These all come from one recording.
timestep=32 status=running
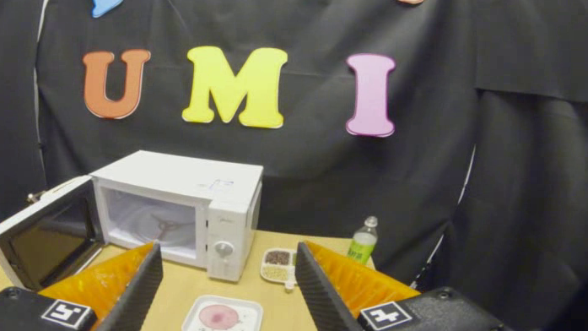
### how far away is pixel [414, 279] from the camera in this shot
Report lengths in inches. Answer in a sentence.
The camera sees pixel [414, 279] at a depth of 43.0 inches.

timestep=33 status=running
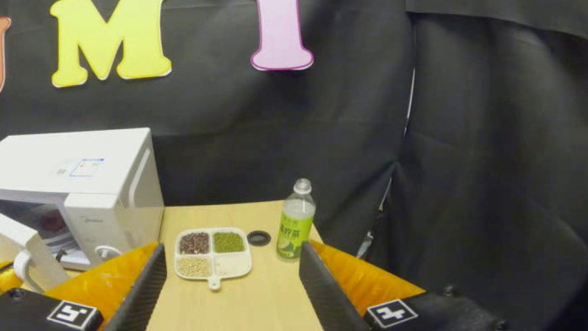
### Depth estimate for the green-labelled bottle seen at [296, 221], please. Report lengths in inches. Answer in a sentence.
The green-labelled bottle seen at [296, 221] lies at roughly 18.9 inches from the camera.

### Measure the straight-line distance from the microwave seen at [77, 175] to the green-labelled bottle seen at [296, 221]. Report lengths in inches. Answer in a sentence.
Between the microwave seen at [77, 175] and the green-labelled bottle seen at [296, 221], the distance is 15.4 inches.

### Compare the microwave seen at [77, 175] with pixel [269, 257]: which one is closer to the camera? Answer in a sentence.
Of the microwave seen at [77, 175] and pixel [269, 257], the shallower in depth is the microwave seen at [77, 175].

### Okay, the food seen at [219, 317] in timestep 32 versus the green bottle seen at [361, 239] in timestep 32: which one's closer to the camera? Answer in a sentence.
Of the food seen at [219, 317] in timestep 32 and the green bottle seen at [361, 239] in timestep 32, the one in front from the camera's view is the food.

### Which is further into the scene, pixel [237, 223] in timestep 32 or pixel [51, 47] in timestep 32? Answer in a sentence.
Seen from the camera, of pixel [237, 223] in timestep 32 and pixel [51, 47] in timestep 32 the further one is pixel [51, 47] in timestep 32.

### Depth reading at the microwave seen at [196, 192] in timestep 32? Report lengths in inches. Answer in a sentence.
The microwave seen at [196, 192] in timestep 32 has a depth from the camera of 22.1 inches.

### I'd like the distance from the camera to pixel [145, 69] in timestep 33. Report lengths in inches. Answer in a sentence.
Looking through the camera, pixel [145, 69] in timestep 33 is about 22.8 inches away.

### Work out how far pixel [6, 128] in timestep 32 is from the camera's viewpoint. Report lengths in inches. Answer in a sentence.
Relative to the camera, pixel [6, 128] in timestep 32 sits at a depth of 20.9 inches.

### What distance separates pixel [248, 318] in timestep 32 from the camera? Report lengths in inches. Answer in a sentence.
The distance between the lens and pixel [248, 318] in timestep 32 is 19.4 inches.

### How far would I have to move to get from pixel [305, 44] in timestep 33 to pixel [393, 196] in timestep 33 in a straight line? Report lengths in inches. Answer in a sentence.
distance from pixel [305, 44] in timestep 33 to pixel [393, 196] in timestep 33 is roughly 27.0 inches

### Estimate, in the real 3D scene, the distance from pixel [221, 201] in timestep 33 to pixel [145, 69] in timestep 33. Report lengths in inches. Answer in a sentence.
A straight line from pixel [221, 201] in timestep 33 to pixel [145, 69] in timestep 33 would be 20.1 inches long.

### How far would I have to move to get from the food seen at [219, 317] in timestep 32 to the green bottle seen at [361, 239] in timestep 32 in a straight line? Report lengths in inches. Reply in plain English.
Straight-line distance, the food seen at [219, 317] in timestep 32 to the green bottle seen at [361, 239] in timestep 32: 14.9 inches.

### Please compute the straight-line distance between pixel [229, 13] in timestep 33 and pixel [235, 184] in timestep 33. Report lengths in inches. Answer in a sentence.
Pixel [235, 184] in timestep 33 lies at a distance from pixel [229, 13] in timestep 33 of about 22.3 inches.

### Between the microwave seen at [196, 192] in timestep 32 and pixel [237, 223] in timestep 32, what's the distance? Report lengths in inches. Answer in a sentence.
The segment joining the microwave seen at [196, 192] in timestep 32 and pixel [237, 223] in timestep 32 has a length of 4.9 inches.

